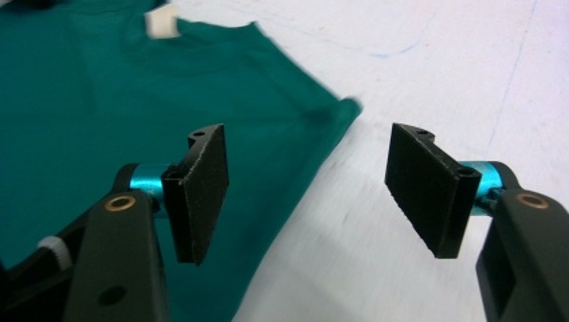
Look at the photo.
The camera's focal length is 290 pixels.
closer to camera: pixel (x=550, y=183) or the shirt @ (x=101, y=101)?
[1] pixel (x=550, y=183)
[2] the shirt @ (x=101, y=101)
[1] pixel (x=550, y=183)
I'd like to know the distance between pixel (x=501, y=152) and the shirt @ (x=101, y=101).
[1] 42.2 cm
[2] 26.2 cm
[2] 26.2 cm
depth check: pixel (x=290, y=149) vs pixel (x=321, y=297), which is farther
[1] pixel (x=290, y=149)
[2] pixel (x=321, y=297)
[1] pixel (x=290, y=149)
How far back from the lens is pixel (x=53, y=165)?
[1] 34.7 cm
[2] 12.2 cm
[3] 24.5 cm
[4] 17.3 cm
[4] 17.3 cm
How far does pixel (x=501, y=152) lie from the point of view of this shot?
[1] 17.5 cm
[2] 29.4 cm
[1] 17.5 cm
